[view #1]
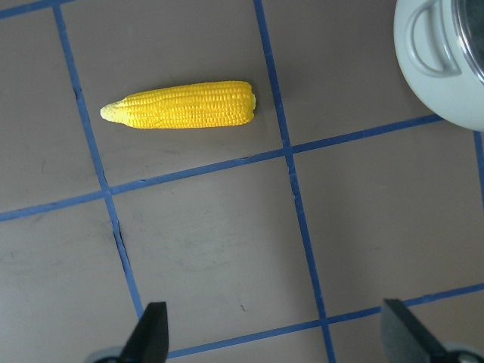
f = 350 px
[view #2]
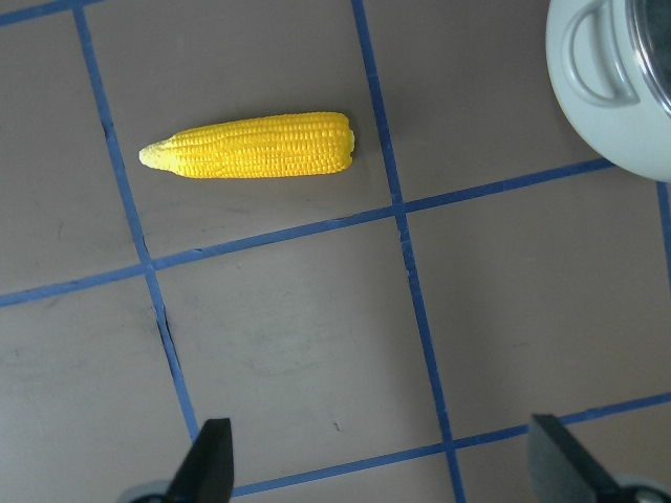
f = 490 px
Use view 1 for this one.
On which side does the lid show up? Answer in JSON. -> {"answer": "right"}
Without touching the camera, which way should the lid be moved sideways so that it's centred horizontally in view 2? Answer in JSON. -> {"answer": "left"}
